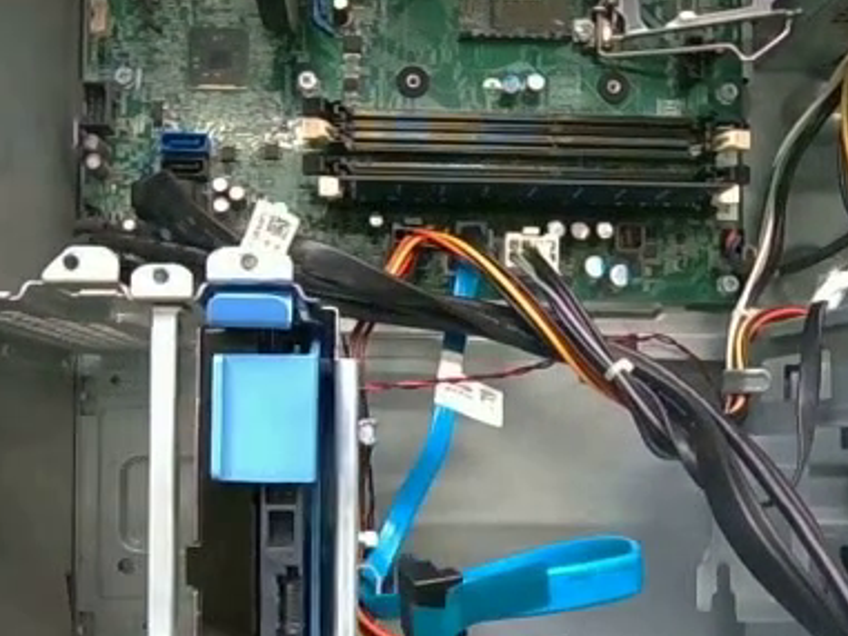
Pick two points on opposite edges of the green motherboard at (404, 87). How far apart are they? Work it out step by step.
Actual size ≈ 23.9 cm
Endpoints: (85, 87), (740, 87)
Size in pixels = 740 − 85 = 655 px
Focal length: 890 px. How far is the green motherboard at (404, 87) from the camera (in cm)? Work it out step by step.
Depth = focal length × actual size / size in pixels = 890 × 23.9 / 655 = 32.5 cm
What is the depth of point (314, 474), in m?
0.182
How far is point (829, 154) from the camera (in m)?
0.338
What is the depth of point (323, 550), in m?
0.193
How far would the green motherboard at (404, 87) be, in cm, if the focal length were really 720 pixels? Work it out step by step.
Depth = focal length × actual size / size in pixels = 720 × 23.9 / 655 = 26.3 cm
